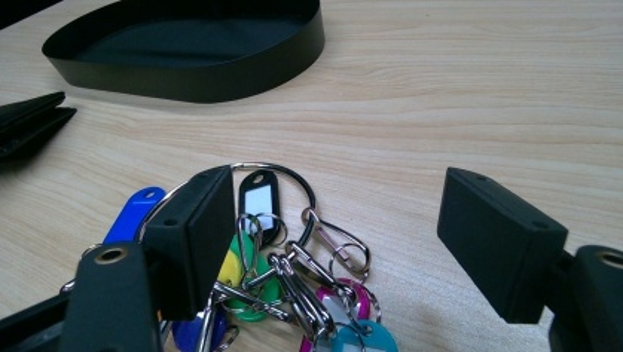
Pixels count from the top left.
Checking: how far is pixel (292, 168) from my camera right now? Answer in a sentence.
The z-distance from the camera to pixel (292, 168) is 17.9 cm.
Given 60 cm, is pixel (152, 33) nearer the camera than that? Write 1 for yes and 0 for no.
1
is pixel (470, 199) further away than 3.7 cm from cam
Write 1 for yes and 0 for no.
1
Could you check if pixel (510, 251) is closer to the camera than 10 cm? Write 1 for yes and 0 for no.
1
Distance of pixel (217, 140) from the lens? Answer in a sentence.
Measured from the camera, pixel (217, 140) is 20.8 cm away.
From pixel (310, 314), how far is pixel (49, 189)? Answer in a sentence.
A string stretched from pixel (310, 314) to pixel (49, 189) would measure 19.4 cm.
